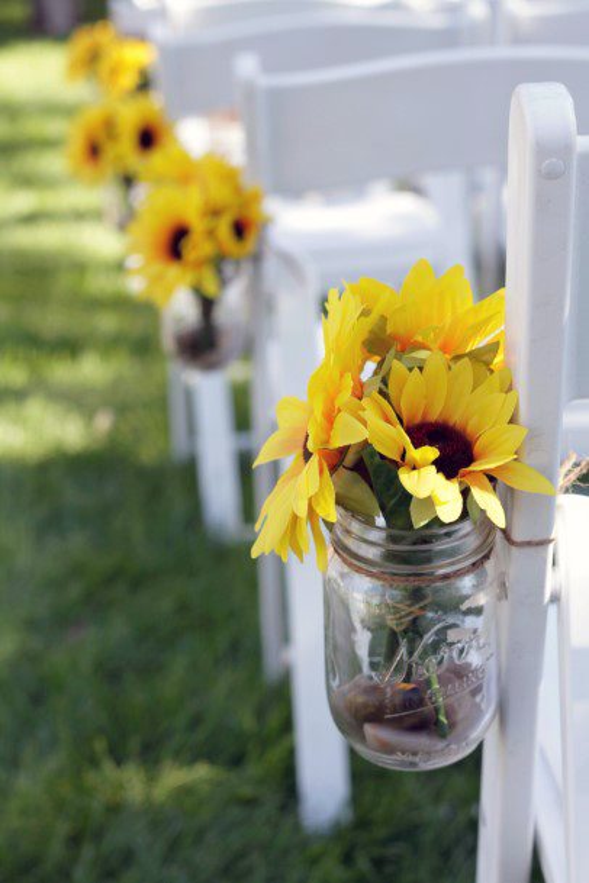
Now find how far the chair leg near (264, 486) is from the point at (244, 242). around 0.9ft
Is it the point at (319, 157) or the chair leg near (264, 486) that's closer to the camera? the point at (319, 157)
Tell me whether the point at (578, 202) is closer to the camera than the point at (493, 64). yes
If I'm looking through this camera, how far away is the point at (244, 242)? around 5.7ft
